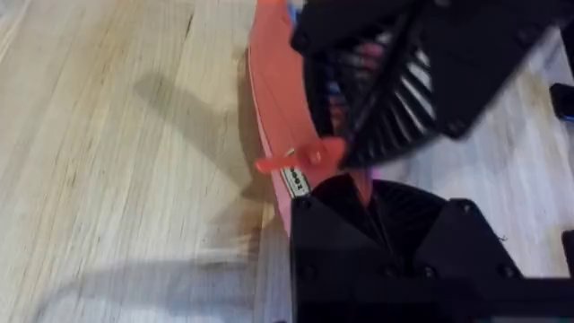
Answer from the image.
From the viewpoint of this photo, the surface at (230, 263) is 25 centimeters away.
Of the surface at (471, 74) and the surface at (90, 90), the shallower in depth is the surface at (471, 74).
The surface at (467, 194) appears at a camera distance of 31 centimeters.
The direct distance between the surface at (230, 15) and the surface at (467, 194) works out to 29 centimeters.
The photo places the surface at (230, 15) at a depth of 33 centimeters.
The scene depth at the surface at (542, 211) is 32 centimeters.
